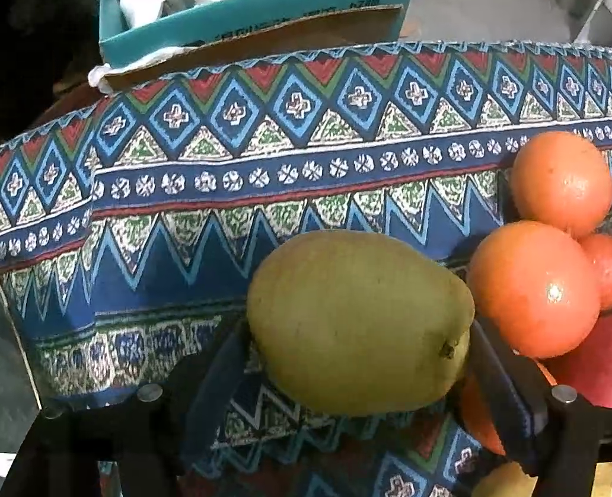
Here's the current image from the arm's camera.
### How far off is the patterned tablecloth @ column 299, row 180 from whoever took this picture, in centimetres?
about 18.8 cm

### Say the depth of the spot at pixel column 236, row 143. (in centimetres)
about 19.0 cm

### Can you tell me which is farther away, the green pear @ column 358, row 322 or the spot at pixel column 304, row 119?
the spot at pixel column 304, row 119

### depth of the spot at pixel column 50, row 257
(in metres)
about 0.182 m

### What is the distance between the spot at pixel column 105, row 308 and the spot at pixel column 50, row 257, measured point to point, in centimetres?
about 7.7 cm

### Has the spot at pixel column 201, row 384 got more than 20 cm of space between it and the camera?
no

